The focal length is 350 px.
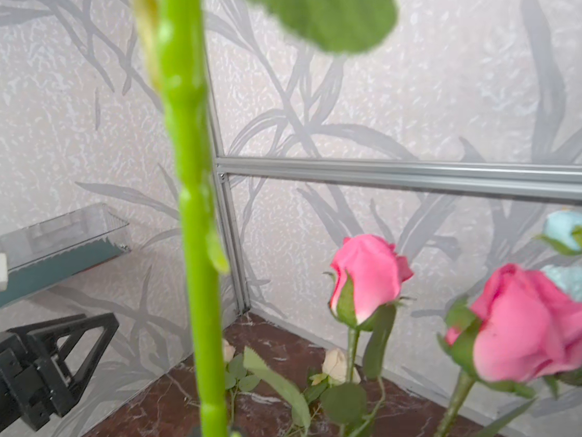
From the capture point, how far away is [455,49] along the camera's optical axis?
1.736 ft

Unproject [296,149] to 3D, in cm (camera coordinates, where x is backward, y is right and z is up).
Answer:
(-73.1, 0.2, 12.7)

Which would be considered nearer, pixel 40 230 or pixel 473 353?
pixel 473 353

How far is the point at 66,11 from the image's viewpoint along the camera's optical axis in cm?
57.6

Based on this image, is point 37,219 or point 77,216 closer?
point 37,219

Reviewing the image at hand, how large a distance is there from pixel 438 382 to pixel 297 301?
32.1 centimetres

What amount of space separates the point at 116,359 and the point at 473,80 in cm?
80.9

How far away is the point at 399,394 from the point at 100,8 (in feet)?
2.88

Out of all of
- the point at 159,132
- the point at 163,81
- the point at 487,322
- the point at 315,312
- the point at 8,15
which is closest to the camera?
the point at 163,81

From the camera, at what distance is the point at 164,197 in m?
0.78

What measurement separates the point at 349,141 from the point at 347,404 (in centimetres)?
49.3

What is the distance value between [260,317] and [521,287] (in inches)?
31.13

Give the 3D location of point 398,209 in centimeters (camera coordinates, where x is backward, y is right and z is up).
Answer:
(-65.1, 17.0, 1.2)

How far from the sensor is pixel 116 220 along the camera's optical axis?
67.4 cm

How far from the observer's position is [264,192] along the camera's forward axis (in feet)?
2.70

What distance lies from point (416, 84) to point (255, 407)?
587 mm

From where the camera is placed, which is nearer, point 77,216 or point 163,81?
point 163,81

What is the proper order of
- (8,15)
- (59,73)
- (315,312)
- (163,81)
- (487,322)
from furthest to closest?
(315,312) → (59,73) → (8,15) → (487,322) → (163,81)

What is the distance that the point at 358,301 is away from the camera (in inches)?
9.57

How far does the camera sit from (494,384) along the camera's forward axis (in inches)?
7.68

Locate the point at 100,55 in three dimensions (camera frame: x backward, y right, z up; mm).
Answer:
(-632, -369, 296)

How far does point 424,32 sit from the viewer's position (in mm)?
542

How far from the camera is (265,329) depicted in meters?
0.89
